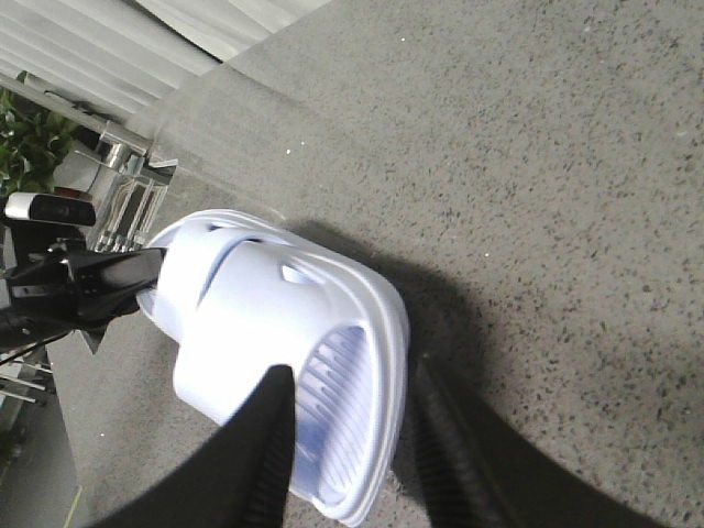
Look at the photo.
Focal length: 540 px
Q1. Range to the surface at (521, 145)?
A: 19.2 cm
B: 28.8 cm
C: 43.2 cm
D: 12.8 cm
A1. B

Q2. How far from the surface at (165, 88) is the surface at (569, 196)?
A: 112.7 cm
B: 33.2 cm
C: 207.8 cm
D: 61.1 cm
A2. A

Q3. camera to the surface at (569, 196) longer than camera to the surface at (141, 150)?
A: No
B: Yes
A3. A

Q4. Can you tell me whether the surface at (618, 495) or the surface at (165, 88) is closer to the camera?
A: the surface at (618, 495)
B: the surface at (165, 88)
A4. A

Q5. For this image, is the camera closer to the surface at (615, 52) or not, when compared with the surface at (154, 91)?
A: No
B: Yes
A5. B

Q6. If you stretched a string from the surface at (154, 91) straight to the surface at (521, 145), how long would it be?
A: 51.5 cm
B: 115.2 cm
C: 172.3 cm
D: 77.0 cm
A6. B

